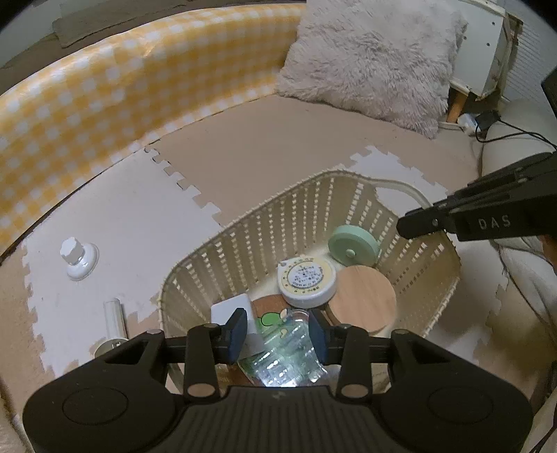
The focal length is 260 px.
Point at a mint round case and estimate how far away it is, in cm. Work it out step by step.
Pixel: (352, 240)
Edges: (327, 244), (380, 246)
Size in the image = √((380 - 327)² + (246 - 244)²) = 53 px
Actual size ≈ 5.1 cm
Distance from the camera = focal length · actual size / size in the image = 260 · 5.1 / 53 = 25.0 cm
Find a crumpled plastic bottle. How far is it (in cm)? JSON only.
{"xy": [285, 352], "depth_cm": 20.3}
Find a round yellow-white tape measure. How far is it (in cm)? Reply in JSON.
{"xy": [308, 280], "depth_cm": 22.2}
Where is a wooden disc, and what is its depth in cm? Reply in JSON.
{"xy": [364, 299], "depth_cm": 22.5}
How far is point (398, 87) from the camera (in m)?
0.38
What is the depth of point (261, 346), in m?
0.19
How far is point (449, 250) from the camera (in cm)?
16.5
